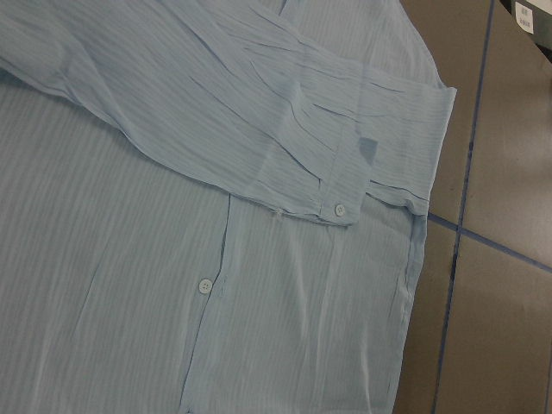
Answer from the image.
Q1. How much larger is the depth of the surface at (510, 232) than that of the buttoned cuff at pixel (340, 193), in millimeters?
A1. Close to 252 millimeters.

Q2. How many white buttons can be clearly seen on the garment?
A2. Two white buttons can be clearly seen.

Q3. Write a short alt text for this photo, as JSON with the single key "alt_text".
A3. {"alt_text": "A light blue long-sleeved shirt laid out on a brown tiled surface"}

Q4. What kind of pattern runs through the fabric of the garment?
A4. Fine, narrow stripes

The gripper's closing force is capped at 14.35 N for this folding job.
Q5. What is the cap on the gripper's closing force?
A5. 14.35 N

